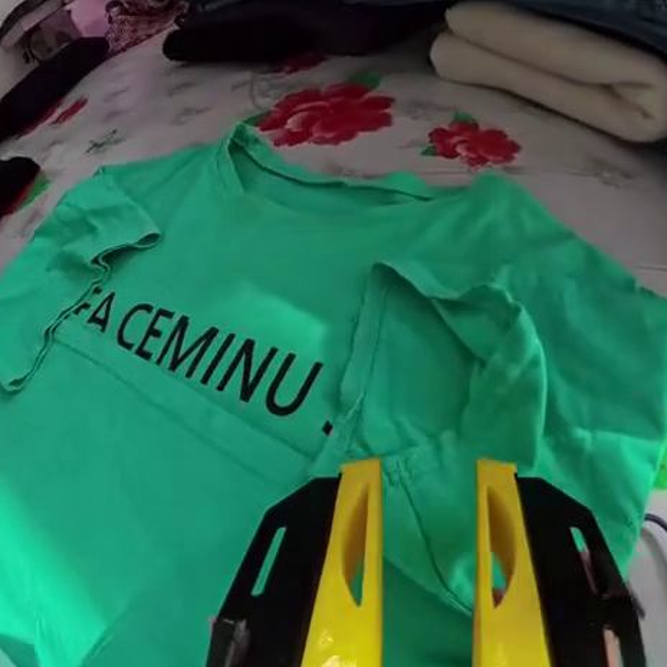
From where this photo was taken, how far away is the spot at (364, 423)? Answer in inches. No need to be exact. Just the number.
8
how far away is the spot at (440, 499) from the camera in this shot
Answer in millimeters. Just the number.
171
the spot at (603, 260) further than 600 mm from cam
no
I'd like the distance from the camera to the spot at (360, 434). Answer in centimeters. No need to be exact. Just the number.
20
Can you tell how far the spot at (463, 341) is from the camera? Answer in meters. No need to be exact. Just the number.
0.21
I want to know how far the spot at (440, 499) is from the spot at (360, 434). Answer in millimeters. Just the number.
52
